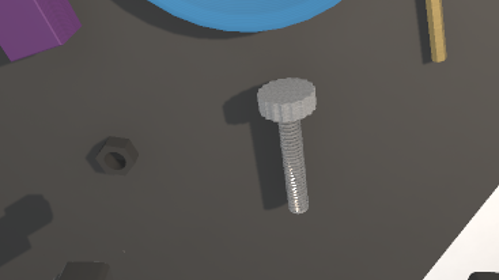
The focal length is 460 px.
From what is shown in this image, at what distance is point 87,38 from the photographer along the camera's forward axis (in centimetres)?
31.4

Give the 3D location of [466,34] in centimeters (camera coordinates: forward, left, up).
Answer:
(29.9, -14.0, 6.7)

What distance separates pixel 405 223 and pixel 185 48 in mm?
233

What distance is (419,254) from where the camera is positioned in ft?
1.330

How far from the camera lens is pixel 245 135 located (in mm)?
347

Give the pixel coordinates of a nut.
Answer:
(112, 161)

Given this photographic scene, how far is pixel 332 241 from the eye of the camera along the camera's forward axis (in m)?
0.401

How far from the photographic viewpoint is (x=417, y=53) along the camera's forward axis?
307mm

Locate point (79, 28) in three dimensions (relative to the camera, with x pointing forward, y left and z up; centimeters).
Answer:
(30.4, 10.9, 7.1)

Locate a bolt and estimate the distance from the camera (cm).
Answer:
(290, 106), 29.0 cm

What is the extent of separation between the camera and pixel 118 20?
1.005ft

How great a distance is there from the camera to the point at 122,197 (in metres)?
0.386

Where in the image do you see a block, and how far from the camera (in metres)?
(29, 15), 0.270 metres

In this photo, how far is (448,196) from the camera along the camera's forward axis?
1.209ft
